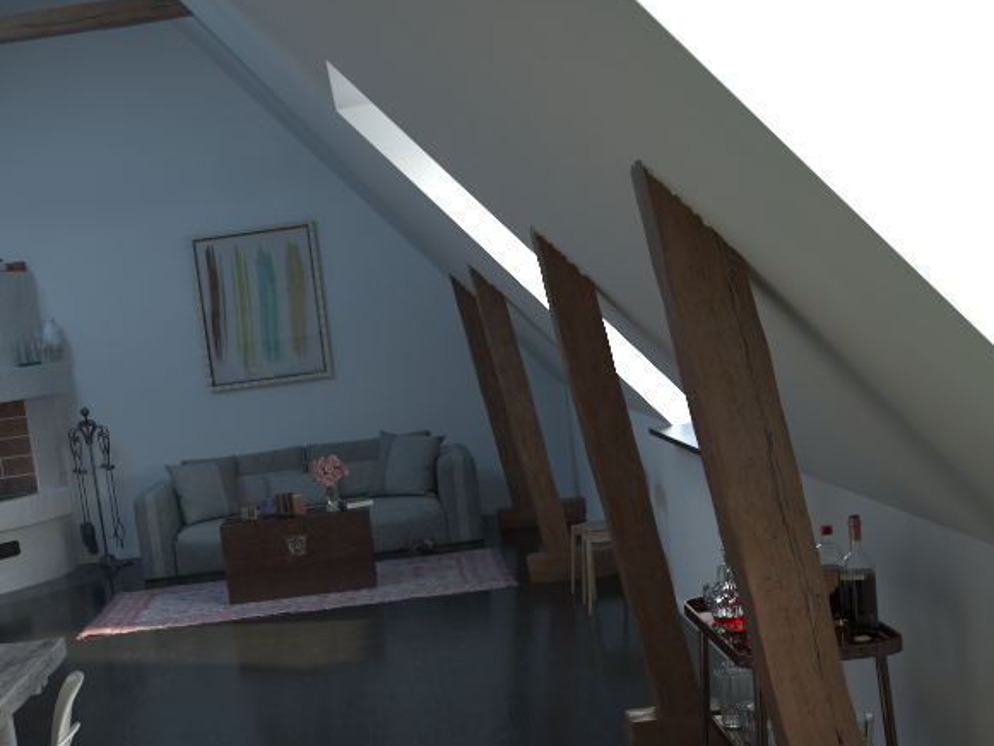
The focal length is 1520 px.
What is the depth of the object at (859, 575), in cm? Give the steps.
Edges: (852, 513), (860, 633)
Physical span: about 29.4 cm
Span in pixels = sqrt((860 - 852)^2 + (633 - 513)^2) = 120 px
Distance from the camera = focal length * physical span / span in pixels = 1520 * 29.4 / 120 = 372.4 cm
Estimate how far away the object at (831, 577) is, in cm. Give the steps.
Edges: (823, 524), (842, 618)
Physical span: about 24.7 cm
Span in pixels = sqrt((842 - 823)^2 + (618 - 524)^2) = 96 px
Distance from the camera = focal length * physical span / span in pixels = 1520 * 24.7 / 96 = 391.1 cm
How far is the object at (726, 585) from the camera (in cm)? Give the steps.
Edges: (721, 549), (743, 631)
Physical span: about 22.0 cm
Span in pixels = sqrt((743 - 721)^2 + (631 - 549)^2) = 85 px
Distance from the camera = focal length * physical span / span in pixels = 1520 * 22.0 / 85 = 393.4 cm
